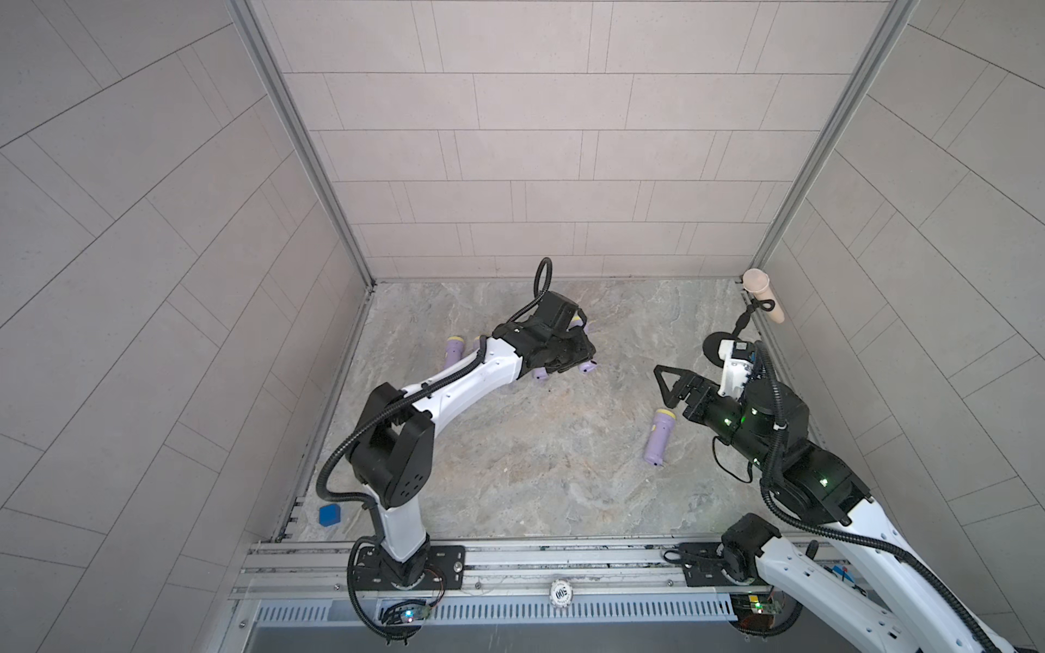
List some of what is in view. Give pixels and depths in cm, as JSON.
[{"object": "beige microphone on stand", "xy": [756, 281], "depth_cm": 82.3}]
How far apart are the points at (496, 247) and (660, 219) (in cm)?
46.8
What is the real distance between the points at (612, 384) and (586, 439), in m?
0.156
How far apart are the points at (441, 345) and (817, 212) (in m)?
0.985
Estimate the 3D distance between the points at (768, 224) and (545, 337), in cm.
80.4
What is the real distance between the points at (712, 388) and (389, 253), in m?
0.949
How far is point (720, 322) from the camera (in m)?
1.112
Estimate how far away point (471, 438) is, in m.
0.897
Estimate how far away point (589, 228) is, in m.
1.122
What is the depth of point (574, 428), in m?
0.914
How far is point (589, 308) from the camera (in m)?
1.146
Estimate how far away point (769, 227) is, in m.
1.097
